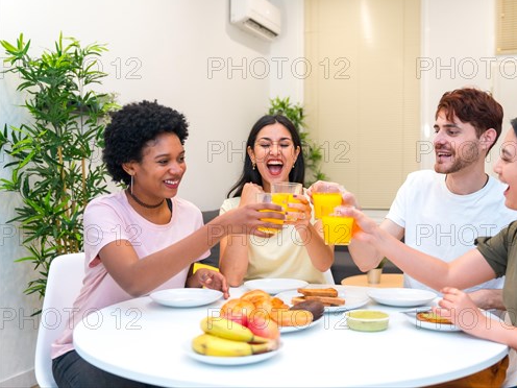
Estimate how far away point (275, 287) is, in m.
1.920
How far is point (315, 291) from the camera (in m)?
1.702
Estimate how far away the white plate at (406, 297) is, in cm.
170.3
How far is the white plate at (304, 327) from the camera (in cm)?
136.3
